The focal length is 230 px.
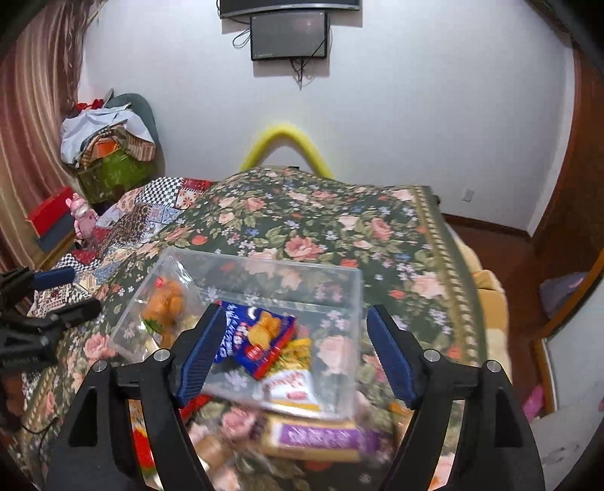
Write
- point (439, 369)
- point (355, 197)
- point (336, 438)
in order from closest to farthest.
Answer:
point (439, 369) → point (336, 438) → point (355, 197)

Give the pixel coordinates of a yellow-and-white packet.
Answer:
(291,389)

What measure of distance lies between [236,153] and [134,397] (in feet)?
4.90

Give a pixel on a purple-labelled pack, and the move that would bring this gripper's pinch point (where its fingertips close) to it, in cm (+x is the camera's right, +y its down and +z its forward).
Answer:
(316, 438), offset (1.9, 13.1, 2.9)

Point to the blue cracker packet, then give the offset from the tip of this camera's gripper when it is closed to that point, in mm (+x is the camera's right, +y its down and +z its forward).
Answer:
(261, 336), offset (-35, 48, 89)

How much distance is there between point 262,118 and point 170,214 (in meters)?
0.79

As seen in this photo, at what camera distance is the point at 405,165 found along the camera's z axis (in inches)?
48.98

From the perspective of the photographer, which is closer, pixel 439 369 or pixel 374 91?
pixel 439 369

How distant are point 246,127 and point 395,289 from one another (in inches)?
50.64

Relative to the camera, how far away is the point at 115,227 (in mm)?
732

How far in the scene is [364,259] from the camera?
36.3cm

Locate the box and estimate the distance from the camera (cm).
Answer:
(339, 287), 27.1 cm

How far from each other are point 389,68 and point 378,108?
253mm

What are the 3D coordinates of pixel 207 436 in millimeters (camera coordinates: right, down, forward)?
(-90, 190, 171)

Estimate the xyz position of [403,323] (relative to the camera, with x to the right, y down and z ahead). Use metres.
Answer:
(0.142, 0.095, 0.271)

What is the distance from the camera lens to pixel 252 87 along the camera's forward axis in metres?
1.06

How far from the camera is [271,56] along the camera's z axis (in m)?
0.87

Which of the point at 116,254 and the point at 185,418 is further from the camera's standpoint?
the point at 116,254

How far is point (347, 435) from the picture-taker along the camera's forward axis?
6.23 inches

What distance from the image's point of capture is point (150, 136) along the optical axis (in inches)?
45.08

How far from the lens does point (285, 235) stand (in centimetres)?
39.0
